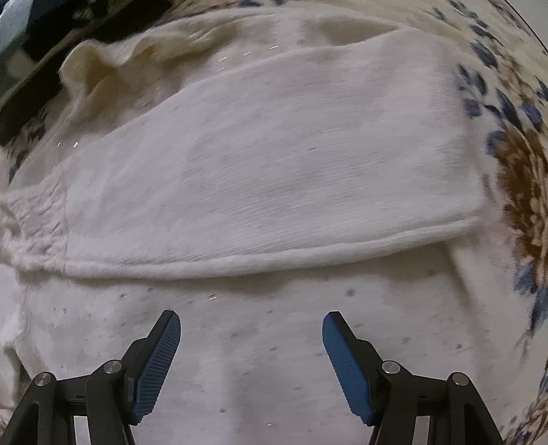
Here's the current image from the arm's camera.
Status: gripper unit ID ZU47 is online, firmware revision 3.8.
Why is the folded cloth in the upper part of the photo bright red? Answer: The folded cloth is not bright red; it is a pale whitish-grey with small speckled markings.
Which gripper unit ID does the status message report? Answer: The status message reports the gripper unit ID ZU47.
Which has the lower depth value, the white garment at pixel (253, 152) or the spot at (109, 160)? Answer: The white garment at pixel (253, 152)
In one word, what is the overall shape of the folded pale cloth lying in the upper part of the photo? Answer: Rectangular
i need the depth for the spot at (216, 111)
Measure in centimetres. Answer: About 15.5 cm
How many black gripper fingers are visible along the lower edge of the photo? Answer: Two fingers
